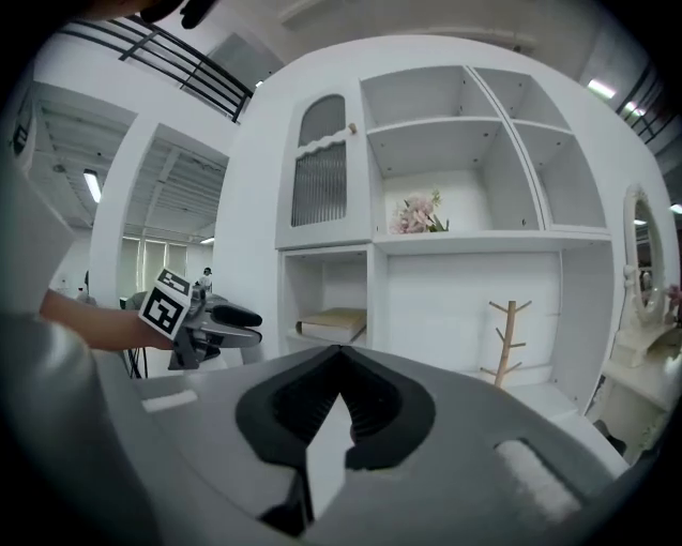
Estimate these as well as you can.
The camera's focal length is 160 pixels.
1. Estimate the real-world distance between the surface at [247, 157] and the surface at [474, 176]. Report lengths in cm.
144.0 cm
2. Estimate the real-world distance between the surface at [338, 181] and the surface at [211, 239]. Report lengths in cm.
510.2 cm
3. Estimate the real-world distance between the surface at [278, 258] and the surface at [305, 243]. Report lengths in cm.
11.7 cm
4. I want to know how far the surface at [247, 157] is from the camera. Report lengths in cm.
99.4 cm
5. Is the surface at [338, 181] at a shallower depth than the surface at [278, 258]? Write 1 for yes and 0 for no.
1
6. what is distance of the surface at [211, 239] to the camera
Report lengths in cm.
384.4 cm
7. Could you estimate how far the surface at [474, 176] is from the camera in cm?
42.6 cm
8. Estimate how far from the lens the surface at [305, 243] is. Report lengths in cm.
41.7 cm
